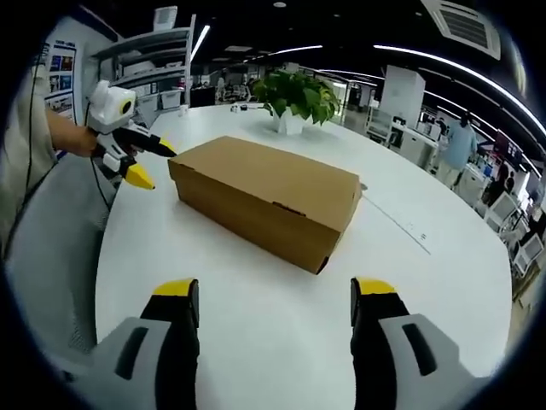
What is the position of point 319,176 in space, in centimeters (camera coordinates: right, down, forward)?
(6.7, -3.8, 25.7)

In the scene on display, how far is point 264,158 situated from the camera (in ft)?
0.960

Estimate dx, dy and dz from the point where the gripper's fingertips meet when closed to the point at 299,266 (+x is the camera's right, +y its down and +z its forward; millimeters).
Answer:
(23, 32, 107)

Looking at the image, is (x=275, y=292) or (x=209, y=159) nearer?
(x=275, y=292)

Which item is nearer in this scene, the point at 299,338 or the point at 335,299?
the point at 299,338

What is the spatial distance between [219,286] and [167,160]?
0.229 meters

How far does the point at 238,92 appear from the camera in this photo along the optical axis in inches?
210.66

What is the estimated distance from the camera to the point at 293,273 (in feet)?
0.747

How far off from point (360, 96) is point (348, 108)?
0.720 meters

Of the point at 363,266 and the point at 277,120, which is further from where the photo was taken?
the point at 277,120

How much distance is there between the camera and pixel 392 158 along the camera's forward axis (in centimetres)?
69.1

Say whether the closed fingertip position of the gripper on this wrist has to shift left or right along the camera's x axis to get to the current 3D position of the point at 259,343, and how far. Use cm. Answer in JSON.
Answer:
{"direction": "left", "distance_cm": 2.7}

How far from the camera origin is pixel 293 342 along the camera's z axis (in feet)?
0.497

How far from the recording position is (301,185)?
231mm

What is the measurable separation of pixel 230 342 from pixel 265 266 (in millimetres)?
115

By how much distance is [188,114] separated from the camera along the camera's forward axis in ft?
3.795

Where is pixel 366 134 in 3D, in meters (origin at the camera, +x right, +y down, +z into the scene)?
(1.758, -1.285, 2.931)

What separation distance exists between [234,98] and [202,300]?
653.3cm

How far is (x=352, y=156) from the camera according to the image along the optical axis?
61.6 cm

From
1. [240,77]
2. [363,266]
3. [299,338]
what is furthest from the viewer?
[240,77]

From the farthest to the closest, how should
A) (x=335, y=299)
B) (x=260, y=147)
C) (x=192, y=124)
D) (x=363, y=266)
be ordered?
(x=192, y=124) → (x=260, y=147) → (x=363, y=266) → (x=335, y=299)

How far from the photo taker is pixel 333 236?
0.175m

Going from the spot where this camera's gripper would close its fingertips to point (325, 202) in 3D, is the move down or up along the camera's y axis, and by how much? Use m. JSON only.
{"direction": "up", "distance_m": 0.056}

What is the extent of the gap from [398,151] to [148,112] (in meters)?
3.447

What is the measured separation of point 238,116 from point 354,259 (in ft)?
3.466

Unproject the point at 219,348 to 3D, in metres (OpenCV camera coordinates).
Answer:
(-0.058, 0.156, 0.138)

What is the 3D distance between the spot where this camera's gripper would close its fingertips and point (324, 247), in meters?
0.077
